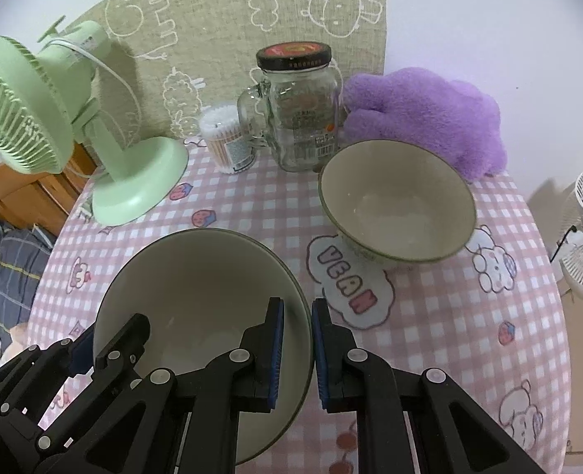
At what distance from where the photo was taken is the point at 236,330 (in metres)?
0.158

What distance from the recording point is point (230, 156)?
0.280 meters

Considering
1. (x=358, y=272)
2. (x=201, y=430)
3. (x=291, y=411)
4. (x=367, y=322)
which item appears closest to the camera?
(x=201, y=430)

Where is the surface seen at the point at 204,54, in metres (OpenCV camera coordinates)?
(-0.116, -0.241, 0.259)

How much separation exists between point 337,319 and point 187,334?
4.55 inches

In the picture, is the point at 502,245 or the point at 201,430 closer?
the point at 201,430

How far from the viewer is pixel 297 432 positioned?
0.486ft

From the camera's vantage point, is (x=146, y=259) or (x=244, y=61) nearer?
(x=146, y=259)

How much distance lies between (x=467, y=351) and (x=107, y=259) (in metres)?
0.392

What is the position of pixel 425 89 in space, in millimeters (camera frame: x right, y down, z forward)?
(148, -165, 221)

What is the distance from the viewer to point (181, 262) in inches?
6.15

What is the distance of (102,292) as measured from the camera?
228 millimetres

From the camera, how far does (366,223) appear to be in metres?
0.216

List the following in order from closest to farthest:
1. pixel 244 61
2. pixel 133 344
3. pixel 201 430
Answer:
pixel 201 430 → pixel 133 344 → pixel 244 61

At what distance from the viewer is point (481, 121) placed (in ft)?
0.701

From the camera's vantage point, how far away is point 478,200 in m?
0.246

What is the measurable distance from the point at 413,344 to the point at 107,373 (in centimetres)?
20.6

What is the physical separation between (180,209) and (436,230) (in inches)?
10.61

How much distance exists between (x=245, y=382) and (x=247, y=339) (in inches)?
0.86

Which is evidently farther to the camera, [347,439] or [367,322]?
[367,322]

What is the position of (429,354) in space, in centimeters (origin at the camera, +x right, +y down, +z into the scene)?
(11.1, 9.5, 16.8)

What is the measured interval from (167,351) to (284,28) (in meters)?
0.347

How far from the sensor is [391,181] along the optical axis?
0.214 meters
